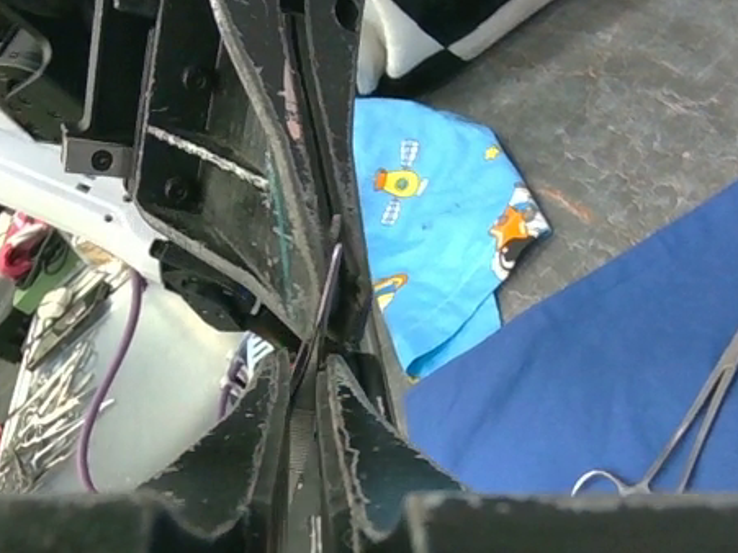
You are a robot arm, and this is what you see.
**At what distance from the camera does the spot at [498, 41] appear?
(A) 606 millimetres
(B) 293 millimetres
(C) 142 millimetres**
A

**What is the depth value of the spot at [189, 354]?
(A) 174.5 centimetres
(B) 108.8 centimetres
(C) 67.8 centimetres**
C

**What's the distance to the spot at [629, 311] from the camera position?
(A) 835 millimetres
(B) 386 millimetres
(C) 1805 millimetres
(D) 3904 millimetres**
B

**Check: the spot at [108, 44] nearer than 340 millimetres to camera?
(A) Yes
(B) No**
A

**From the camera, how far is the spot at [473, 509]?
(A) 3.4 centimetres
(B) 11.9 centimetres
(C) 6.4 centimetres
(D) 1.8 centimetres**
A

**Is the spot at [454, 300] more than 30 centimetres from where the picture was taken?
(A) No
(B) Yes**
B

